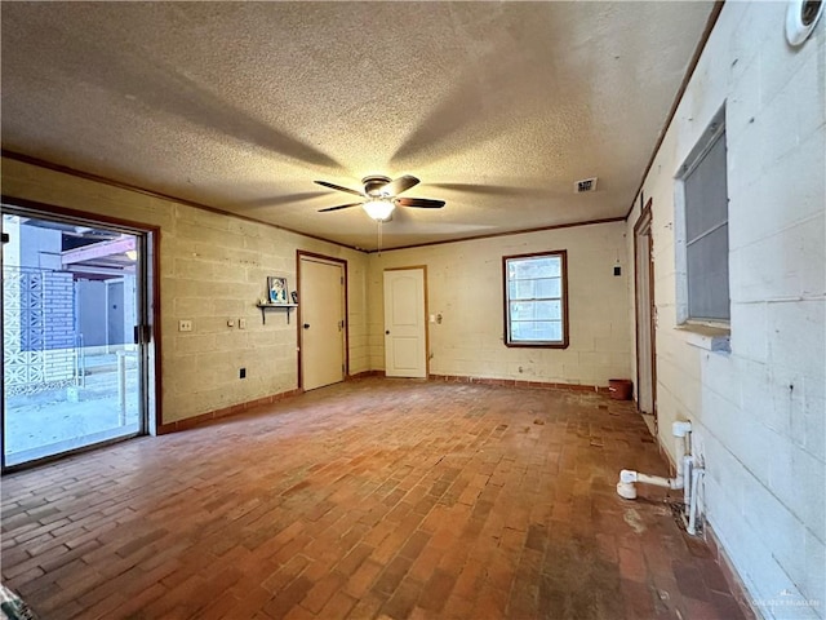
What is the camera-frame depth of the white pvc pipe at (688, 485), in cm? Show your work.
Opposite edges: (688, 455), (688, 510)
True size parallel to the image plane ≈ 29.9 cm
Apparent size = 510 - 455 = 55 px
Focal length ≈ 340 px
Distance = focal length · true size / apparent size = 340 · 29.9 / 55 = 184.8 cm
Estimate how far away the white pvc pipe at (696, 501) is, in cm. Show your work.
Opposite edges: (697, 467), (693, 535)
True size parallel to the image plane ≈ 35.1 cm
Apparent size = √((697 - 693)² + (535 - 467)²) = 68 px
Distance = focal length · true size / apparent size = 340 · 35.1 / 68 = 175.5 cm
